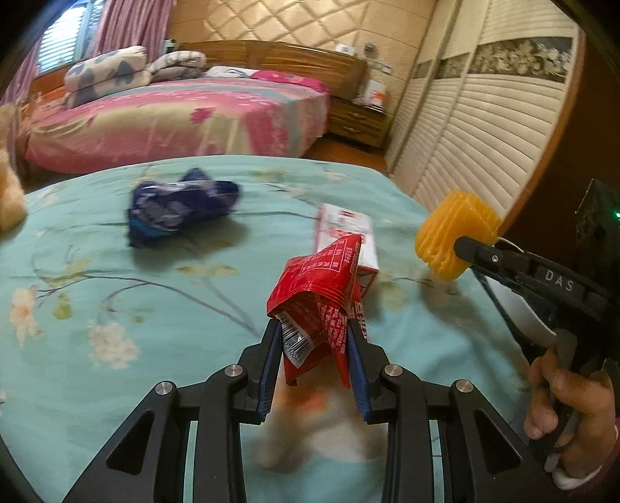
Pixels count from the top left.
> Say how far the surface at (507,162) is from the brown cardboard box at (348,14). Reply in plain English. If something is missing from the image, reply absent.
absent
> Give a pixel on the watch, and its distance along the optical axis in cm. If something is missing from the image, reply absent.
absent
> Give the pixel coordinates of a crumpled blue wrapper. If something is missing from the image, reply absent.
(178,209)
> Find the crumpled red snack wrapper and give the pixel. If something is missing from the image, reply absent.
(321,279)
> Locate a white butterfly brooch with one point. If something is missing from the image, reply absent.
absent
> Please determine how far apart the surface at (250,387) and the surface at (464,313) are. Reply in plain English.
The distance is about 22.8 cm.
